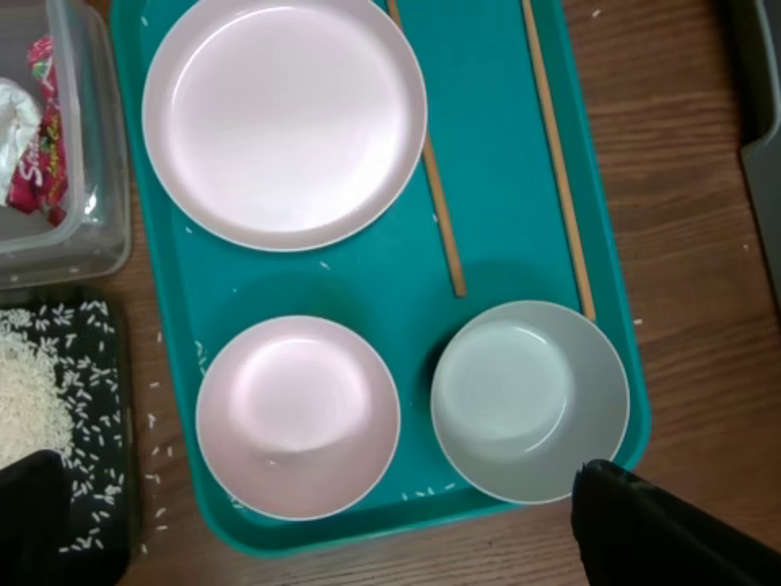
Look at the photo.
Q1. is the gripper right of the bowl @ (298, 412)
Yes or no?
A1. yes

Q2. How far ahead along the tool axis is the bowl @ (298, 412) from the TCP (millimeters)?
A2. roughly 205 millimeters

